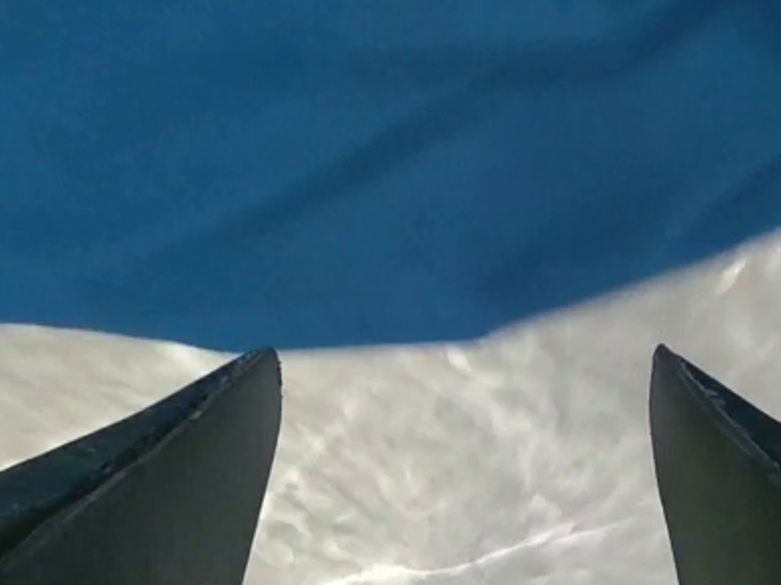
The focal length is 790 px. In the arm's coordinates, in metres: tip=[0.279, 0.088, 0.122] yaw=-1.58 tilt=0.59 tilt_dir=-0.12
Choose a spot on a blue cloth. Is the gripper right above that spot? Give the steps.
Blue cloth: at (550, 46)
Going straight down, the gripper lands at: (453, 239)
Gap right in the picture ≈ 0.028 m
Gap up in the picture ≈ 0.057 m
Picture right, in the arm's axes = (cos(yaw), sin(yaw)) = (cos(-1.58), sin(-1.58)) = (-0.009, -1.000)
Picture up, in the arm's axes = (-sin(yaw), cos(yaw)) = (1.000, -0.009)
Move = gap right * picture right + gap up * picture up = 0.028 * (-0.009, -1.000) + 0.057 * (1.000, -0.009) = (0.057, -0.029) m
Target = tip + move = (0.279, 0.088) + (0.057, -0.029) = (0.336, 0.059) m
Length of the move = sqrt(0.057^2 + (-0.029)^2) = 0.064 m
Lined up (within 0.02 m)? 0.064 >= 0.02, so no
